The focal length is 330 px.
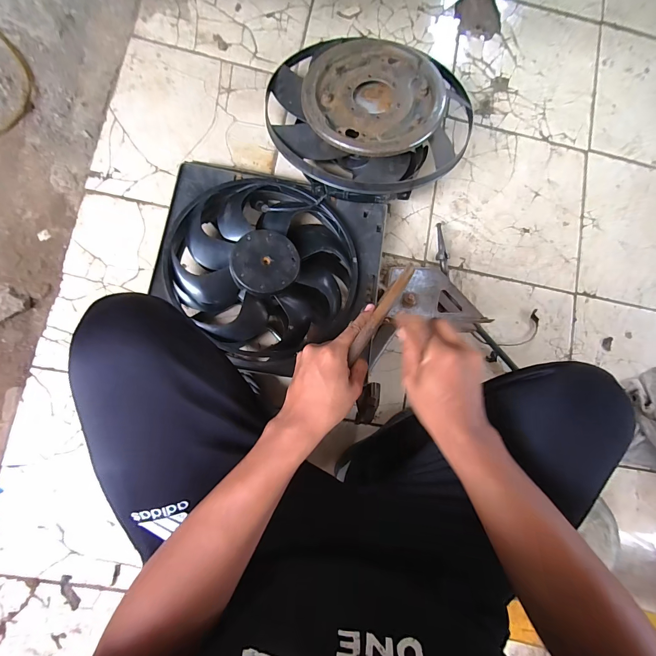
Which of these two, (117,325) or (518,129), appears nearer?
(117,325)

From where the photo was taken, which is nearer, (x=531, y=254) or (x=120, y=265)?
(x=120, y=265)

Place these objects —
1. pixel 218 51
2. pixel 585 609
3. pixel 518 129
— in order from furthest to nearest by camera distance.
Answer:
pixel 518 129
pixel 218 51
pixel 585 609

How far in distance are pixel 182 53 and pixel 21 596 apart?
1.17m

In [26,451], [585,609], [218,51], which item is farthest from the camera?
[218,51]

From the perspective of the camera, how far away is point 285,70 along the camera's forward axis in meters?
0.72

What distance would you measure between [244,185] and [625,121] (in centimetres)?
99.3

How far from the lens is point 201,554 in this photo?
28.9 centimetres

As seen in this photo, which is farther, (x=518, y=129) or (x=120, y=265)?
(x=518, y=129)

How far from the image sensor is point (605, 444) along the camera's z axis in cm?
36.3

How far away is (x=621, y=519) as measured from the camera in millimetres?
763

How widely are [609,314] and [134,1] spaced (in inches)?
52.87

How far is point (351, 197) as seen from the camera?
0.69 meters

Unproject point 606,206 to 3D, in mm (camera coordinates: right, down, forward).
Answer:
(717, -314, 843)

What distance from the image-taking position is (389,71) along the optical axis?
0.69m

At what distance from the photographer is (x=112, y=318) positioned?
1.054ft

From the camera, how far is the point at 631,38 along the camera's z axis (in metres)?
0.87

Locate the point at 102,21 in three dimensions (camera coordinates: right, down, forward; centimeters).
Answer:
(-49.5, -67.3, 71.8)

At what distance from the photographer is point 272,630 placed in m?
0.28

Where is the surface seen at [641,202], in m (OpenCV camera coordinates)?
(0.820, -0.328, 0.857)

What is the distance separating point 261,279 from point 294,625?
0.51 m

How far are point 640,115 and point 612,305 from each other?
507 mm

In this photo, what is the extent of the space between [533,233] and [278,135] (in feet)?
2.17
